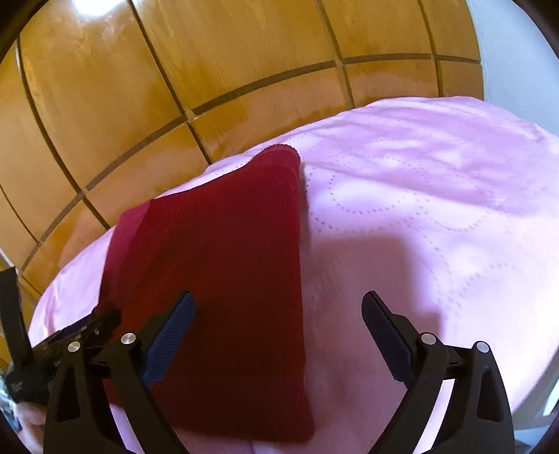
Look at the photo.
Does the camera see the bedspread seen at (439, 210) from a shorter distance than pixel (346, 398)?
No.

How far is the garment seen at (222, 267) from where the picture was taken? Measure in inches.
About 6.2 in.

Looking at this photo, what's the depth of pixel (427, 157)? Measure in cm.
About 24.0 cm.

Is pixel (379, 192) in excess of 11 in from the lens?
No.

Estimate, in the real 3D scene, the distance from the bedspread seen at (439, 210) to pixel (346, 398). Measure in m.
About 0.183 m.

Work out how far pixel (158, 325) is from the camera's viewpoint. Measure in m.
About 0.081 m.

